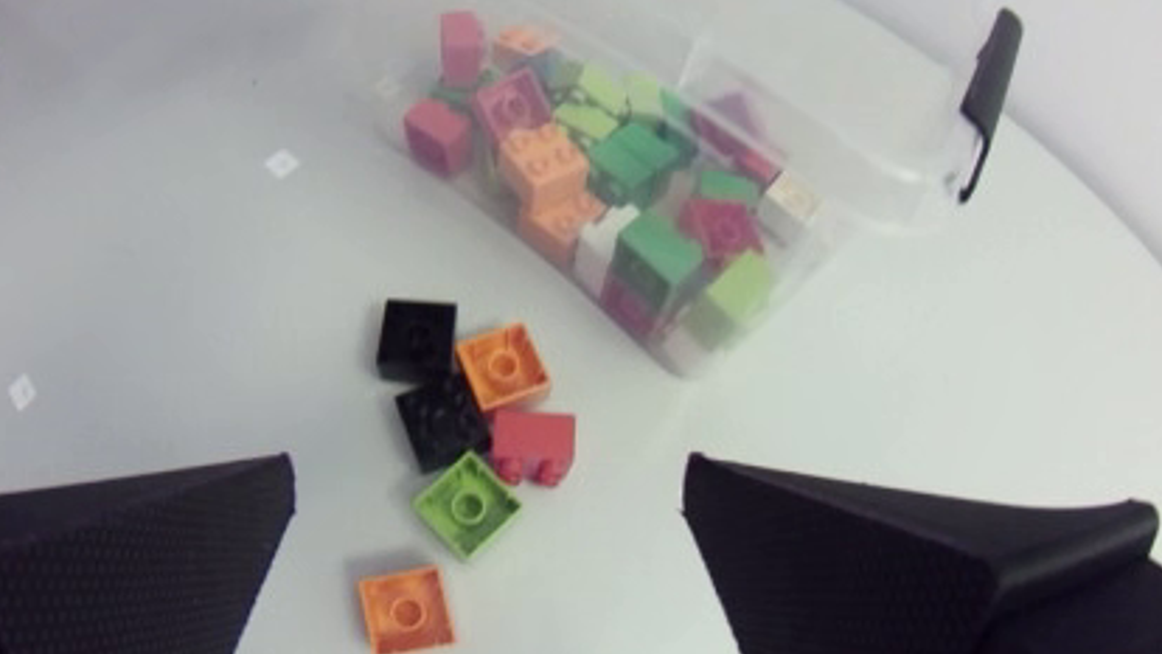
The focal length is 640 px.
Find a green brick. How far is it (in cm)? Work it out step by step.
Position in the image: (470, 506)
Opposite edges: (438, 531), (496, 478)
Apparent size = √((496 − 438)² + (531 − 478)²) = 79 px
Physical size ≈ 3.2 cm
Distance = focal length × physical size / apparent size = 640 × 3.2 / 79 = 25.9 cm
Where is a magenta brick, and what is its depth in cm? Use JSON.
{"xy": [439, 130], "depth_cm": 30.3}
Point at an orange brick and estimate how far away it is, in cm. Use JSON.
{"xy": [399, 596], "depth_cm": 22.4}
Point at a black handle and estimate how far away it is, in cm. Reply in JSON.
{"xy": [986, 91], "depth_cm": 13.3}
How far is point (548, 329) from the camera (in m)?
0.30
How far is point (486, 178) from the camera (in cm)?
30.1
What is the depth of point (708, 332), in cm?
24.8
